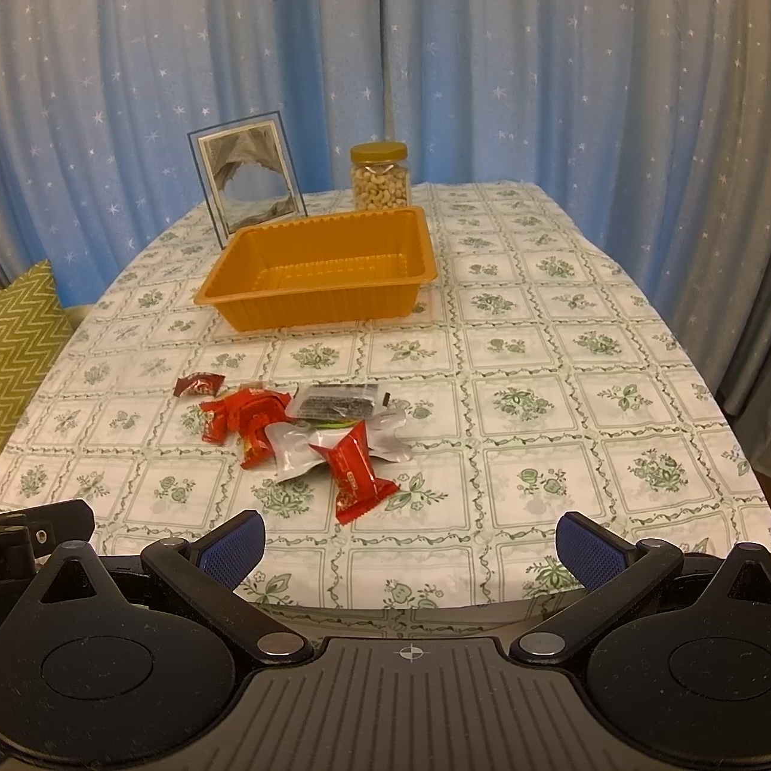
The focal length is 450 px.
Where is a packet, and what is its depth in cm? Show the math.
Location: (360, 489)
Endpoints: (339, 442), (370, 509)
Size in pixels = sqrt((370 - 339)^2 + (509 - 442)^2) = 74 px
Real size ≈ 5.5 cm
Distance from the camera = focal length * real size / size in pixels = 450 * 5.5 / 74 = 33.4 cm
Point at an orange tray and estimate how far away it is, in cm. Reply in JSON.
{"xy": [360, 265], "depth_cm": 60.4}
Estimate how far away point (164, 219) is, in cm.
97.5
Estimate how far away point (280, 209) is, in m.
0.716
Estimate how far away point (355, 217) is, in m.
0.586
